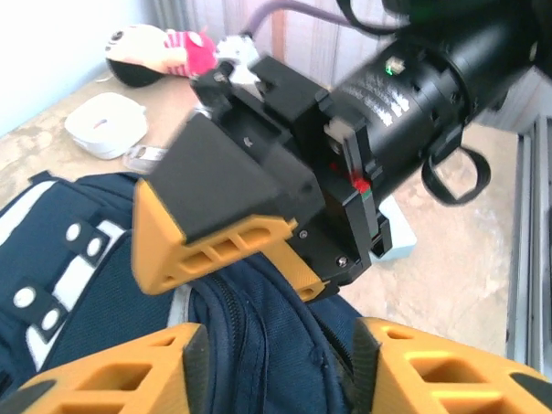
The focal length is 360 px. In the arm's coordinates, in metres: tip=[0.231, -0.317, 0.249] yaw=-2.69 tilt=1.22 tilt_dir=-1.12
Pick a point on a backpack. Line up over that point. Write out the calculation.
Backpack: pixel (260, 355)
Going straight down, the gripper lands: below the image
Offset right in the image ≈ -0.009 m
Offset up in the image ≈ 0.022 m
Image right, in the arm's axes = (cos(yaw), sin(yaw)) = (cos(-2.69), sin(-2.69)) = (-0.900, -0.436)
Image up, in the arm's axes = (-sin(yaw), cos(yaw)) = (0.436, -0.900)
Move = offset right × image right + offset up × image up = -0.009 × (-0.900, -0.436) + 0.022 × (0.436, -0.900) = (0.018, -0.016) m
Target = tip + move = (0.231, -0.317) + (0.018, -0.016) = (0.249, -0.333) m
Length of the move = √(0.018² + (-0.016)²) = 0.024 m
Lined up to begin with (within 0.02 m)? 0.024 ≥ 0.02, so no
